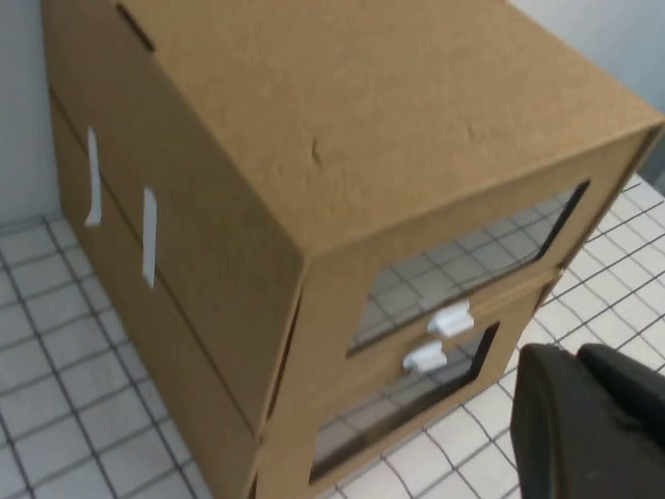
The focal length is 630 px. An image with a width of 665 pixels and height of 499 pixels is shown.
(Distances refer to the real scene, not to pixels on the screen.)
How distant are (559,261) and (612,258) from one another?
12.43 inches

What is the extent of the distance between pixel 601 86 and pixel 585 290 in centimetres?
34.2

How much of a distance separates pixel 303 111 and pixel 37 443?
0.326 meters

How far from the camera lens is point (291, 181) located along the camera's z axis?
273 millimetres

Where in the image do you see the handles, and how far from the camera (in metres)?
(451, 319), 0.391 metres

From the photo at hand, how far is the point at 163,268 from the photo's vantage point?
0.392 meters

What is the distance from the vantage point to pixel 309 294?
0.266 m

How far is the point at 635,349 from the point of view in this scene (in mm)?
634

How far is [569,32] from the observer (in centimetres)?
74.2

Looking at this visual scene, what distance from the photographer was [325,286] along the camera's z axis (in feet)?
0.885

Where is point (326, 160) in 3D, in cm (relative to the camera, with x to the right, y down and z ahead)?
(0.1, -4.4, 28.7)

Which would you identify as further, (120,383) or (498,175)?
(120,383)

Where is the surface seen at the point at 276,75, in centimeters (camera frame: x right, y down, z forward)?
(-2.5, -9.4, 32.4)

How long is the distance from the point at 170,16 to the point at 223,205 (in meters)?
0.120

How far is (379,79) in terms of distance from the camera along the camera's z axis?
34.0 centimetres

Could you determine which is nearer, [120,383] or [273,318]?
[273,318]

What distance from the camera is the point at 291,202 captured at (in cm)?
26.5

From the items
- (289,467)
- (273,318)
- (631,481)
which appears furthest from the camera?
(289,467)
